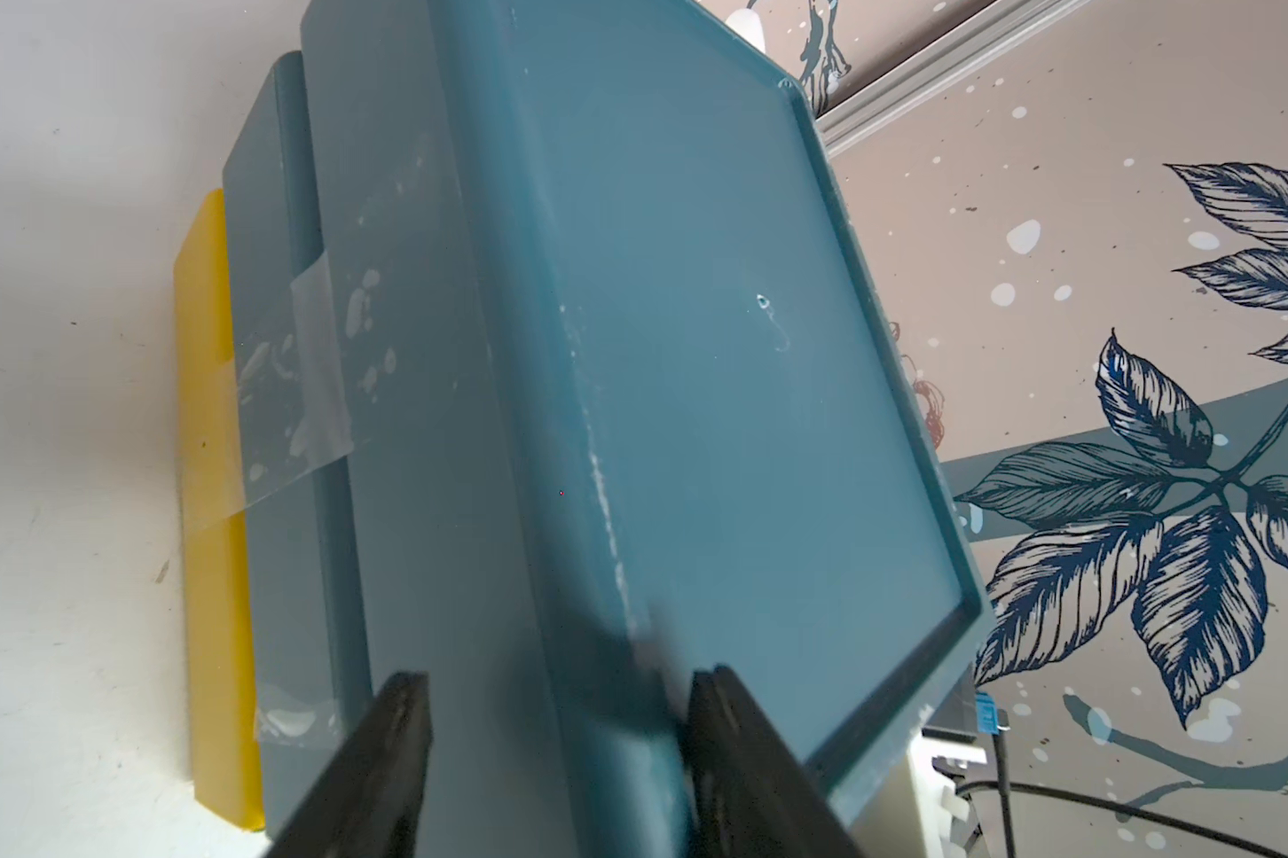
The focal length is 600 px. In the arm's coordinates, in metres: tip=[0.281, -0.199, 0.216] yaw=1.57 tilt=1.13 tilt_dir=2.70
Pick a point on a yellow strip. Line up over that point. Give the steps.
Yellow strip: pixel (231, 780)
Spot straight below the gripper: (562, 691)
Error right in the image ≈ 0.000 m
Error up in the image ≈ -0.023 m
Image right, in the arm's axes = (cos(yaw), sin(yaw)) = (cos(1.57), sin(1.57)) = (0.001, 1.000)
Image up, in the arm's axes = (-sin(yaw), cos(yaw)) = (-1.000, 0.001)
Move = error right × image right + error up × image up = 0.000 × (0.001, 1.000) + (-0.023) × (-1.000, 0.001) = (0.023, 0.000) m
Goal = tip + move = (0.281, -0.199) + (0.023, 0.000) = (0.304, -0.199) m
Distance to move = √(0.023² + 0.000²) = 0.023 m
Already lined up (within 0.02 m)? 0.023 ≥ 0.02, so no
